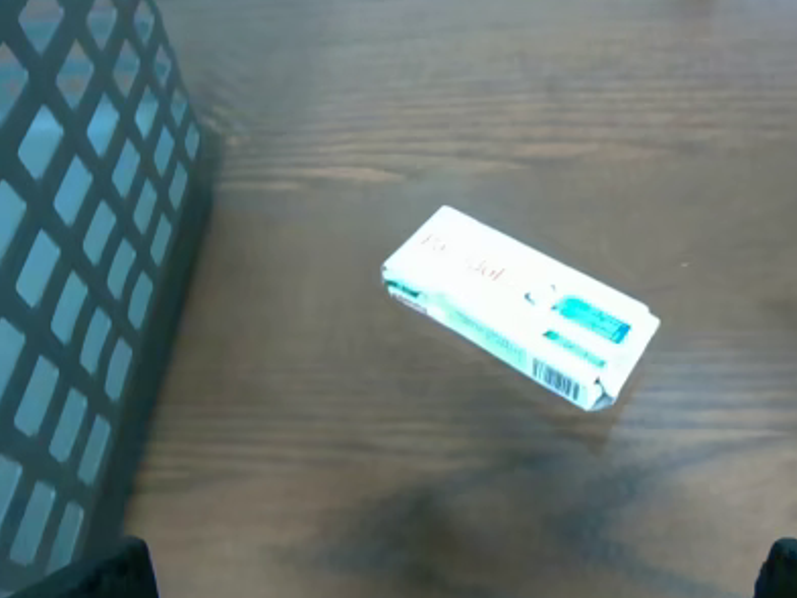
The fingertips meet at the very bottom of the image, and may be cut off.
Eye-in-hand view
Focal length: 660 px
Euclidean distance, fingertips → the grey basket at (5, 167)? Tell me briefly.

The grey basket lies roughly 0.197 m from the fingertips.

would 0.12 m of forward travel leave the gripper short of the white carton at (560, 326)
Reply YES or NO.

YES

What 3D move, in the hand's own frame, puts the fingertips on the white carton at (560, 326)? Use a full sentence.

Move 0.047 m to the right, 0.054 m down and 0.203 m forward.

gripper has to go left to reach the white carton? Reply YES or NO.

NO

